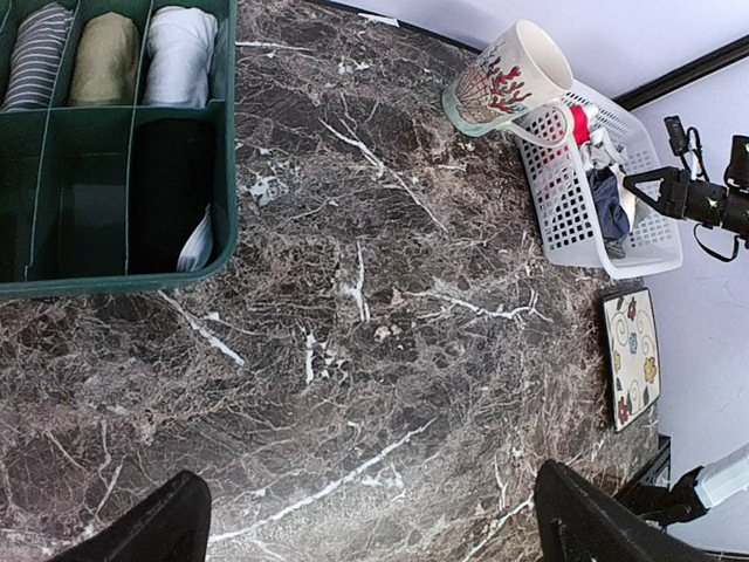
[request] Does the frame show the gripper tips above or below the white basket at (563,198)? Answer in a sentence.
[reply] In the frame, the gripper tips are below the white basket at (563,198).
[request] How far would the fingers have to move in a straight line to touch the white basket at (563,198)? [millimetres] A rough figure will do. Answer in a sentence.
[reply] Distance is 435 mm.
